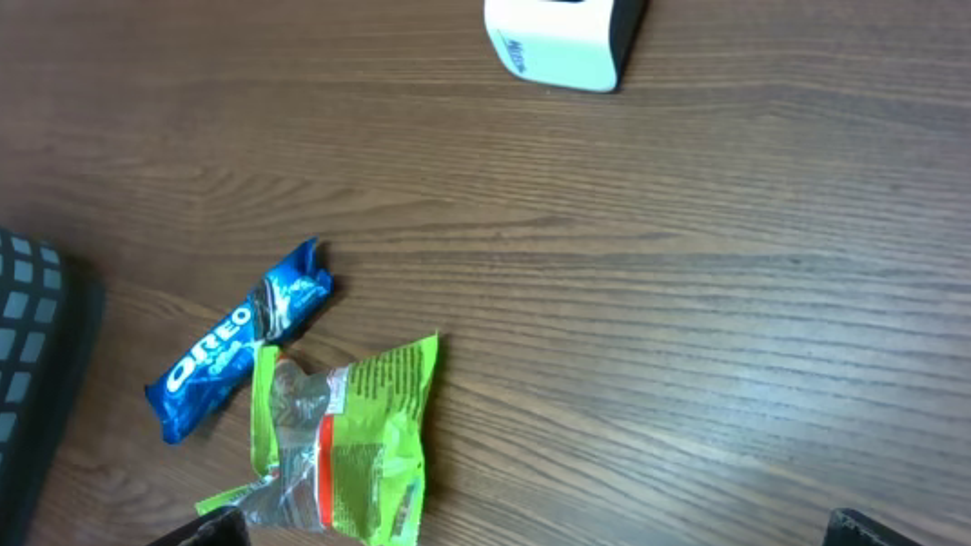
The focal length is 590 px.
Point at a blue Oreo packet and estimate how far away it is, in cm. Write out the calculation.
Position in the image: (207, 372)
Edge pixels: (160, 419), (320, 267)
Size in pixels = sqrt((320 - 160)^2 + (419 - 267)^2) = 221 px
Real size: about 17.3 cm
Depth = focal length * real size / size in pixels = 590 * 17.3 / 221 = 46.2 cm
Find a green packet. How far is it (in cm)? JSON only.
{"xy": [338, 454], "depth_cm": 37.4}
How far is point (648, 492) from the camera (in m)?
0.344
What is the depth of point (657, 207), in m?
0.374
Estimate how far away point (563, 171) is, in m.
0.404
